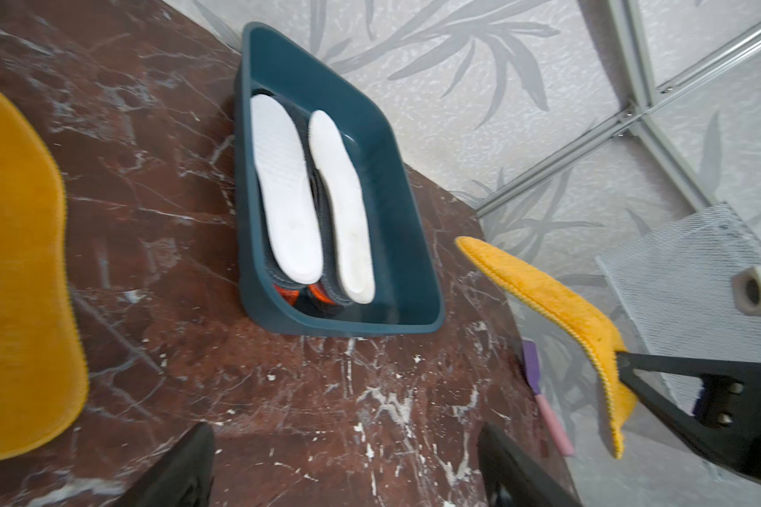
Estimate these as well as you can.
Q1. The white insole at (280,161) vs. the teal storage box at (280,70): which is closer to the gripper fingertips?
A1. the white insole

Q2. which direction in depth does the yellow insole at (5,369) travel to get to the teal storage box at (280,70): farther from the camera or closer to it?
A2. farther

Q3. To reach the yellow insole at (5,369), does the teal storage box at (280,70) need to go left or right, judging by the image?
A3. left

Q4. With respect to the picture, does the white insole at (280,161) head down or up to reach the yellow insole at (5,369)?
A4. down

